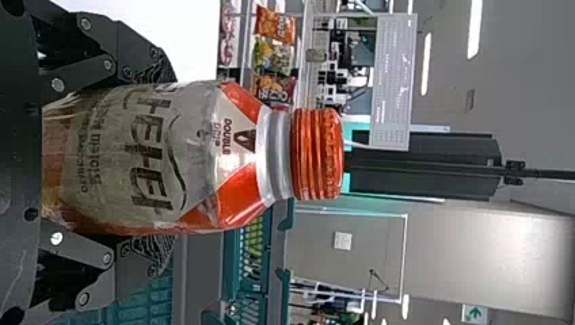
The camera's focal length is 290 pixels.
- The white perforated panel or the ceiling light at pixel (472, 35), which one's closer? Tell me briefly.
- the white perforated panel
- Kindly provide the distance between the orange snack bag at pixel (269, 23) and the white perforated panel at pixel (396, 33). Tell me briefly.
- Approximately 25.5 inches.
